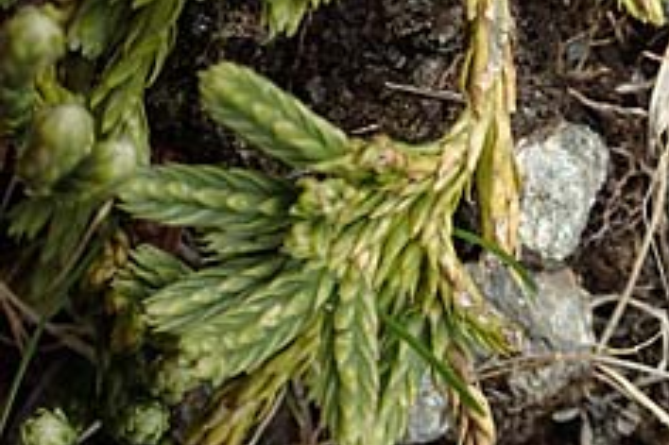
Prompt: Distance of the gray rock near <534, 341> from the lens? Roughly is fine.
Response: 0.26 metres

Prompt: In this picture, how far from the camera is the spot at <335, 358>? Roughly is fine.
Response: 0.22 metres

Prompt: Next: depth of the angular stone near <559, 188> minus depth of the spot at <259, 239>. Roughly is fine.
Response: 0.04 metres

